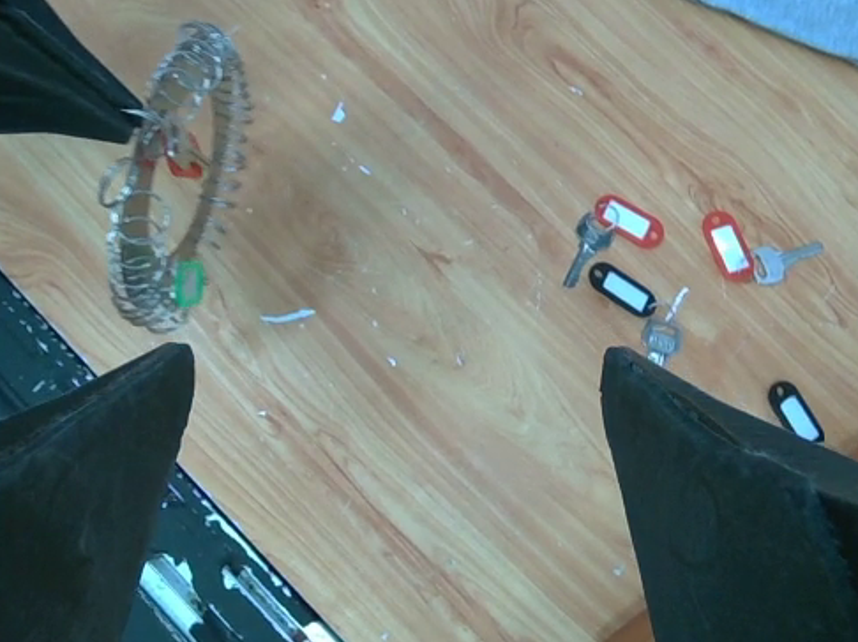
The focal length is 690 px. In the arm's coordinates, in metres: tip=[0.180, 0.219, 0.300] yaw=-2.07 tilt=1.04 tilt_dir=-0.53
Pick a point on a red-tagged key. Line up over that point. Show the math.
Red-tagged key: at (730, 247)
Where the gripper would land: (393, 385)
Gap right in the picture ≈ 0.219 m
Gap up in the picture ≈ 0.087 m
Picture right, in the arm's axes = (cos(yaw), sin(yaw)) = (cos(-2.07), sin(-2.07)) = (-0.479, -0.878)
Picture up, in the arm's axes = (-sin(yaw), cos(yaw)) = (0.878, -0.479)
Move = gap right × picture right + gap up × picture up = 0.219 × (-0.479, -0.878) + 0.087 × (0.878, -0.479) = (-0.029, -0.234) m
New position = tip + move = (0.180, 0.219) + (-0.029, -0.234) = (0.151, -0.015) m
Distance to move = √((-0.029)² + (-0.234)²) = 0.236 m
Lined up already (within 0.02 m)? 0.236 ≥ 0.02, so no
